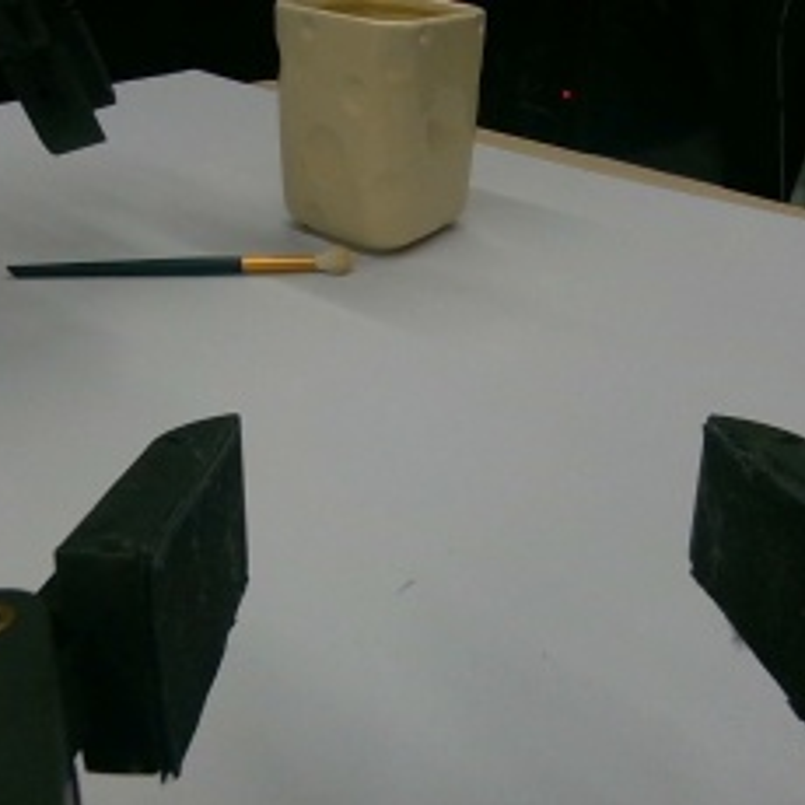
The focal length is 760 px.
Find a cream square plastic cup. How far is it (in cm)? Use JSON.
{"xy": [383, 57], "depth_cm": 32.7}
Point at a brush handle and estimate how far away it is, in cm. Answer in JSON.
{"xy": [176, 267], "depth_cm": 36.1}
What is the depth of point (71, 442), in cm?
25.7
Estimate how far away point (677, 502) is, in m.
0.247
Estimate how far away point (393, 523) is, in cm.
23.3
